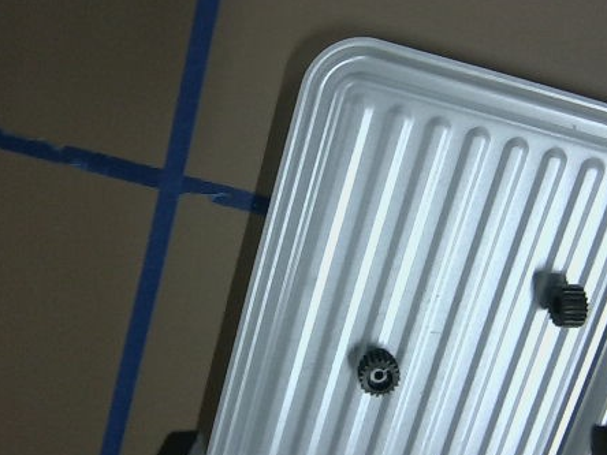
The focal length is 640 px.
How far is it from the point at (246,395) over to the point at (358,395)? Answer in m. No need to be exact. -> Estimated: 0.06 m.
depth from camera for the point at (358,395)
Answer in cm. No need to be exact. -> It's roughly 34 cm from the lens.
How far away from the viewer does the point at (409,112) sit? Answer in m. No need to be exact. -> It's about 0.30 m away.
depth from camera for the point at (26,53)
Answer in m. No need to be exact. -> Somewhere near 0.30 m.
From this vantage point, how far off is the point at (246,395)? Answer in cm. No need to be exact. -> Roughly 34 cm from the viewpoint.
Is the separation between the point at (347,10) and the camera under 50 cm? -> yes
